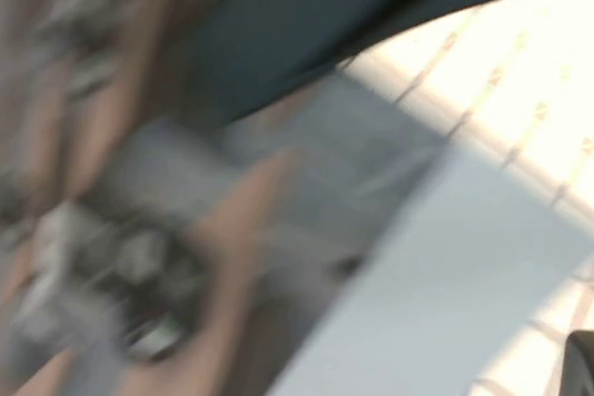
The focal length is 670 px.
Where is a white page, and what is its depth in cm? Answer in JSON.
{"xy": [475, 251], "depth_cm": 39.6}
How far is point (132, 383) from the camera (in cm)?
29.9
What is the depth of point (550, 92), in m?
0.49
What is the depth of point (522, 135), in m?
0.46
